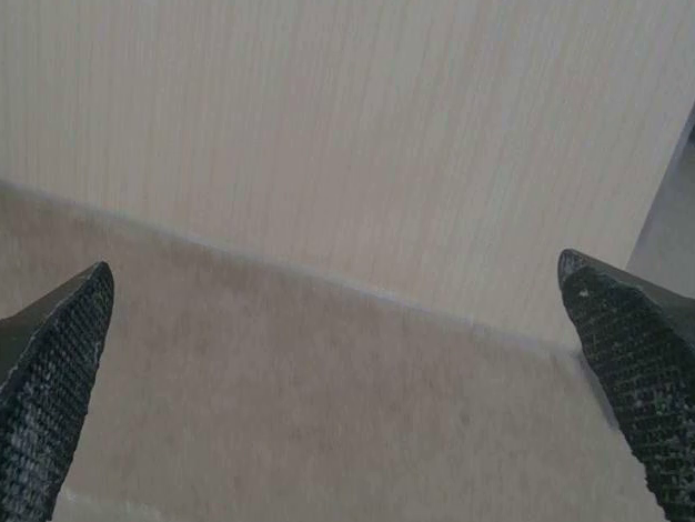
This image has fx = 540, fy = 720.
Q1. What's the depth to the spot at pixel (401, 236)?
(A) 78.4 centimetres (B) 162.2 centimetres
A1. A

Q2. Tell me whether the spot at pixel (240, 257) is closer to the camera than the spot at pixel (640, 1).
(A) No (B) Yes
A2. A

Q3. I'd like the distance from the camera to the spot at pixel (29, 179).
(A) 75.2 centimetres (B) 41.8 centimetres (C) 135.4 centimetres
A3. A

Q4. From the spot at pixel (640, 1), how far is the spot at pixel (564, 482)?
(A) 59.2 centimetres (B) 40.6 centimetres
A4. B

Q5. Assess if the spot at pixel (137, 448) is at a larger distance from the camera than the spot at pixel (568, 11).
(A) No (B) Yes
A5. A

